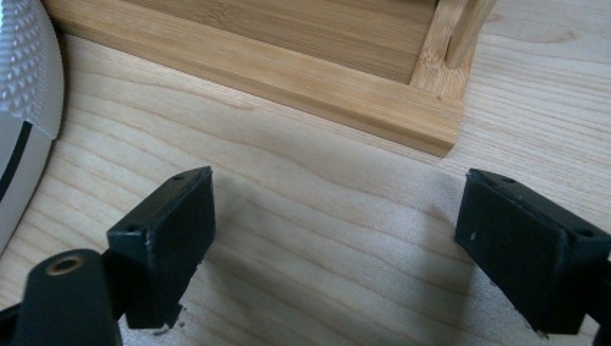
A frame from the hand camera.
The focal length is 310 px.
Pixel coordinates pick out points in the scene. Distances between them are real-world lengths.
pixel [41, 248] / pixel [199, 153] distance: 5.9 centimetres.
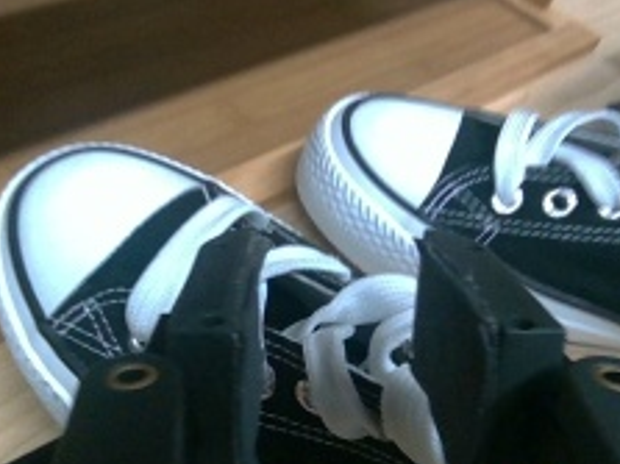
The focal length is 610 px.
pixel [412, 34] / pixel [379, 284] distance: 23.7 centimetres.
